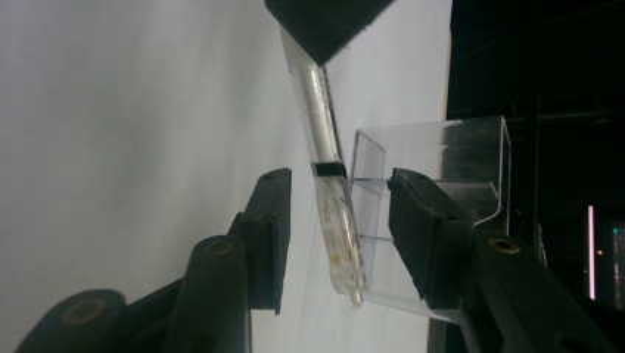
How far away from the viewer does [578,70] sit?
1.34 meters

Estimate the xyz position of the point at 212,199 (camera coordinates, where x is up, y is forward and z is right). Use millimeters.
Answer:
(-11, 145, -45)

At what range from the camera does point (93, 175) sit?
10.7 cm

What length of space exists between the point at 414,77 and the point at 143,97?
315mm

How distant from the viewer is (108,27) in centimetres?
11.0

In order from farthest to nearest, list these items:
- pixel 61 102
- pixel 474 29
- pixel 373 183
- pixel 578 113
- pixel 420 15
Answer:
pixel 578 113 → pixel 474 29 → pixel 420 15 → pixel 373 183 → pixel 61 102

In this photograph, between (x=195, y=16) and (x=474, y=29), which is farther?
(x=474, y=29)

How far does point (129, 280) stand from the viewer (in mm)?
116

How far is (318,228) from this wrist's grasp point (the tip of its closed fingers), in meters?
0.10

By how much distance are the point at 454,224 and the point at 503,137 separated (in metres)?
0.15

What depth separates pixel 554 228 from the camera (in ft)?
4.94

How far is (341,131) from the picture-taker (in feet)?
0.77

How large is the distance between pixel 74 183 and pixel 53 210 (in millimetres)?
10

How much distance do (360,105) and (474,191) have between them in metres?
0.11

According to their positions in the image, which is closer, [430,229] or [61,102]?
[430,229]

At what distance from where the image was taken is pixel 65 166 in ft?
0.33

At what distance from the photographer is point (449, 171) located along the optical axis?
0.20 metres

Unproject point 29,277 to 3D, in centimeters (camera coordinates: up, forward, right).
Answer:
(-3.0, 9.3, -8.3)

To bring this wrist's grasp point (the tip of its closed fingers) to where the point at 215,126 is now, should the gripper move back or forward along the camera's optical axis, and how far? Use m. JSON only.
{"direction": "forward", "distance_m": 0.034}

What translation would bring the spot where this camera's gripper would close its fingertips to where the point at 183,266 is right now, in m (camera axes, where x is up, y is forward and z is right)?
(-0.032, 0.022, -0.063)

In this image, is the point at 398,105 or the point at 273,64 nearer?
the point at 273,64

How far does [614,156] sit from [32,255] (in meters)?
2.04

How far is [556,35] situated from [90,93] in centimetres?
160.0

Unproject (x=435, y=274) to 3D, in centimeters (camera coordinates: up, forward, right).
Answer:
(-2.3, 7.5, 2.9)

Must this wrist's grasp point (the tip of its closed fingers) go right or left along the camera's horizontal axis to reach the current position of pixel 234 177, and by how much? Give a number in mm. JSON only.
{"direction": "left", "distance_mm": 46}

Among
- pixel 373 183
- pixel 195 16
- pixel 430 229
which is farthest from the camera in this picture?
pixel 373 183

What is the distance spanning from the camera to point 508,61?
1275 mm
